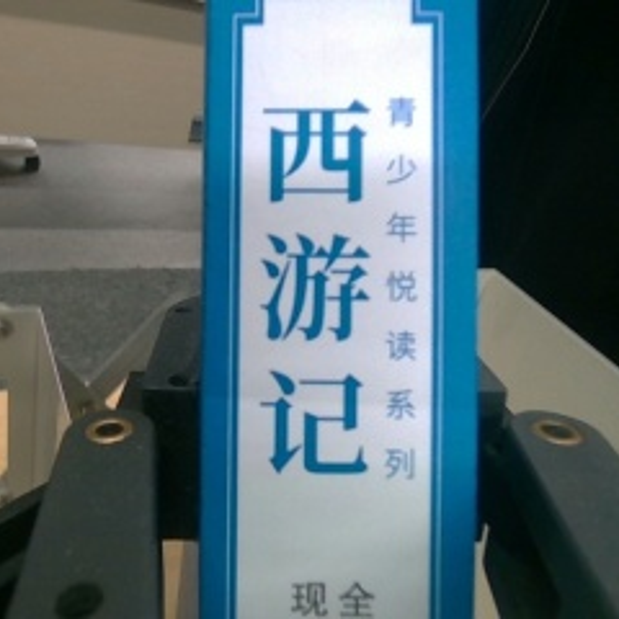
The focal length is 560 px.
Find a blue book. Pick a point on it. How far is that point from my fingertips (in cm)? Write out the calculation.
Where the fingertips would meet: at (286, 346), depth ≈ 11.4 cm
Blue book: at (341, 112), depth ≈ 6.9 cm
Ahead = object depth − fingertip depth = 6.9 − 11.4 = -4.5 cm
Right of the fingertips ≈ 0.3 cm
Down from the fingertips ≈ -3.2 cm
Straight-line distance = √(ahead² + right² + down²) = √((-4.5)² + 0.3² + (-3.2)²) = 5.5 cm
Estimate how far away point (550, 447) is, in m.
0.070
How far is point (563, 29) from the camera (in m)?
1.149
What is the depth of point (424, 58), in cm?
6.8
